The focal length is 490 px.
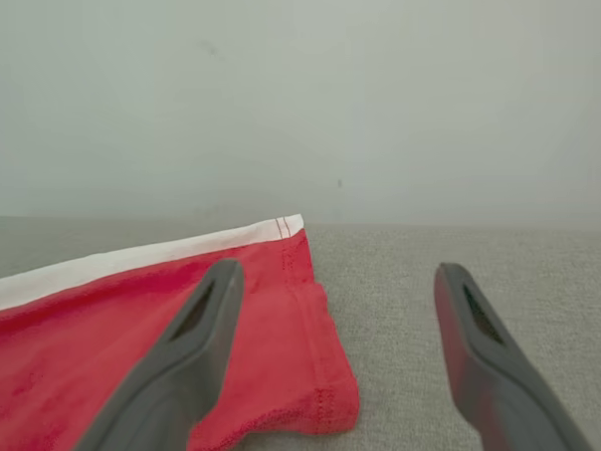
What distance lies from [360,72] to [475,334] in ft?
1.602

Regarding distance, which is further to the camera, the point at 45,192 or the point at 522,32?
the point at 45,192

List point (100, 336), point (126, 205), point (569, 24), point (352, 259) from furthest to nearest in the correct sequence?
point (126, 205) → point (569, 24) → point (352, 259) → point (100, 336)

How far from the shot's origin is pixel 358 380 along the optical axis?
0.221 metres

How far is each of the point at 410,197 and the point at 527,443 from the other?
0.549 meters

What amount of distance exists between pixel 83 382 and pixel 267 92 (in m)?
0.424

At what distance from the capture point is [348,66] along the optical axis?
21.03 inches

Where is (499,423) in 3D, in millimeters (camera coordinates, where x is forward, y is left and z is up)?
(70, -30, -30)

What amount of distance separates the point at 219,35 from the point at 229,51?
0.062ft

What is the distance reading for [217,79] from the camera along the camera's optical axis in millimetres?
585

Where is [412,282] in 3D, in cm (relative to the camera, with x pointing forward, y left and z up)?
(28.1, -6.6, -3.3)

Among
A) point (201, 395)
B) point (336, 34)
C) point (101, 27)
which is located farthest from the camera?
point (101, 27)

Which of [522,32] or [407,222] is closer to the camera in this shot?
[522,32]

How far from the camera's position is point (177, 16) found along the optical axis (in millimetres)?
558

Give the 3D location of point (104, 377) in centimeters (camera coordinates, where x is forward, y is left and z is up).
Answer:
(22.0, 8.6, -6.8)

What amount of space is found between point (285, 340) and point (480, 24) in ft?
1.325

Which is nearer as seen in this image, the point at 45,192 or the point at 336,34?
the point at 336,34

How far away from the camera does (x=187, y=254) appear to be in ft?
0.946

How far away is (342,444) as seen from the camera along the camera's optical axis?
0.632 ft

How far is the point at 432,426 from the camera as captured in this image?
19.3cm

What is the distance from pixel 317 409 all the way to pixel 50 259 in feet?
0.827

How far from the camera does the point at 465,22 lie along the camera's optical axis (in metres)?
0.481

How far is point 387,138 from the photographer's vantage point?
567 mm
